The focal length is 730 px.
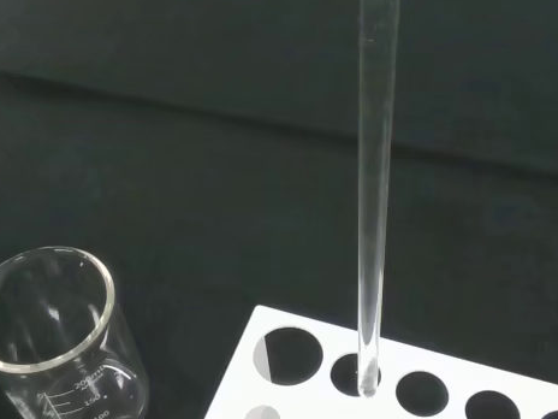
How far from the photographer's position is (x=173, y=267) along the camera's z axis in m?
0.471

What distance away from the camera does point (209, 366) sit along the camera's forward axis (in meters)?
0.422

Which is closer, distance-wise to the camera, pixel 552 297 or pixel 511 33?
pixel 552 297

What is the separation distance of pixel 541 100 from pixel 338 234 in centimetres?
20.1

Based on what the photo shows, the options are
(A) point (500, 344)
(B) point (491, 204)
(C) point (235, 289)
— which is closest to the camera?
(A) point (500, 344)

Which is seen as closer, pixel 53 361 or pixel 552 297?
pixel 53 361

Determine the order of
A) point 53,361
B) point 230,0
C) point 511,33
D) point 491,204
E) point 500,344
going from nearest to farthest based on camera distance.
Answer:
point 53,361 < point 500,344 < point 491,204 < point 511,33 < point 230,0

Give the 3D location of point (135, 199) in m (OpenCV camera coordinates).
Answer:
(-0.100, -0.007, 0.514)

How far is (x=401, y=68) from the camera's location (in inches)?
23.49

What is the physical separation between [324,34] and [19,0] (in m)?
0.289

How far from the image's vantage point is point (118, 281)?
18.39 inches

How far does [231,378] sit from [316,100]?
30.5 centimetres

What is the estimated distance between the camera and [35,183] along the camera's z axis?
0.530 meters

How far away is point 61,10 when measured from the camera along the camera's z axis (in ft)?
2.227

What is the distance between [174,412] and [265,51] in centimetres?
33.0

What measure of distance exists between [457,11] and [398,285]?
300mm

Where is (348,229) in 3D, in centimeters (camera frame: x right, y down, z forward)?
(4.6, 1.3, 48.4)

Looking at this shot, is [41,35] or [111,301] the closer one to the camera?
[111,301]

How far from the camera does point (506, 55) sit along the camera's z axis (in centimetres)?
59.7

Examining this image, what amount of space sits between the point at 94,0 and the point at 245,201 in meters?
0.298

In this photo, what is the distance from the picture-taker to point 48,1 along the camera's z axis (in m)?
0.689

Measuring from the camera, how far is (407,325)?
0.432 metres

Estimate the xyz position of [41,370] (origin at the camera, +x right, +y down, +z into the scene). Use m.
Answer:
(-0.102, 0.069, 0.318)
